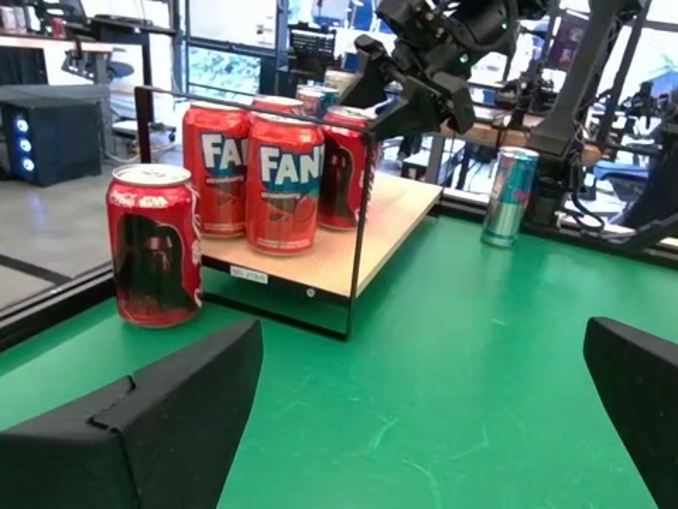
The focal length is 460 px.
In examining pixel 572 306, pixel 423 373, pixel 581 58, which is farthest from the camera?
pixel 581 58

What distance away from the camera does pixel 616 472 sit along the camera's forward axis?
11.62 inches

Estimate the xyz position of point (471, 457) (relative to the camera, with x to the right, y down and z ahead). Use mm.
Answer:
(89, 136, 298)

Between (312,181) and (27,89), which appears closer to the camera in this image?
(312,181)

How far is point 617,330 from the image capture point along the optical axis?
0.299ft

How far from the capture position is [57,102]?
112.75 inches

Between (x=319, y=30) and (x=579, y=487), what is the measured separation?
453.9 cm

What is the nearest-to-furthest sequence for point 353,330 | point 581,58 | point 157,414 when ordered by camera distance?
point 157,414
point 353,330
point 581,58

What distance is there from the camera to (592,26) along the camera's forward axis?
62.5cm

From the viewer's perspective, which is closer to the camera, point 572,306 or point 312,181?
point 312,181

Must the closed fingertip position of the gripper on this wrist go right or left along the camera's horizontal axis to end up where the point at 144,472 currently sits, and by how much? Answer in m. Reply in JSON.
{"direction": "left", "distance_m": 0.048}

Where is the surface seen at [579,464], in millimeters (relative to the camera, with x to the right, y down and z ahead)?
(167, 146, 299)

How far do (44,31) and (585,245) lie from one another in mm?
3512

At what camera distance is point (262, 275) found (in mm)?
410

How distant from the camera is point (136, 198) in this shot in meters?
0.340

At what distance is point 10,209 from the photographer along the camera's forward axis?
98.77 inches

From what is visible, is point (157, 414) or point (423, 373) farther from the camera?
point (423, 373)

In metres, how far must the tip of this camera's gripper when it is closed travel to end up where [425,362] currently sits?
0.298

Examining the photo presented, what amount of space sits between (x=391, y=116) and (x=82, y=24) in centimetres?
364.2

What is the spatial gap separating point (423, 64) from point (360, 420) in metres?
0.356

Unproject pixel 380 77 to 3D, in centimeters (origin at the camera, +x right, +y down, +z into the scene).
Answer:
(4.8, -20.2, 51.9)

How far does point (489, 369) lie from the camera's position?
0.391 meters

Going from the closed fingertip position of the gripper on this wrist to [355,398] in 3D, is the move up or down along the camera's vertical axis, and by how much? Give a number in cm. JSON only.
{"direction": "down", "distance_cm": 8.8}

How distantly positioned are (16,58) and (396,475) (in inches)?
137.26

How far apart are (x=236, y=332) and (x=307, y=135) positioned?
314 mm

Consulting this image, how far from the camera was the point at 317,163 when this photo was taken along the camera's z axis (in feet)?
1.332

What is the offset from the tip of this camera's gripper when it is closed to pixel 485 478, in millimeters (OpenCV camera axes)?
(73, 124, 176)
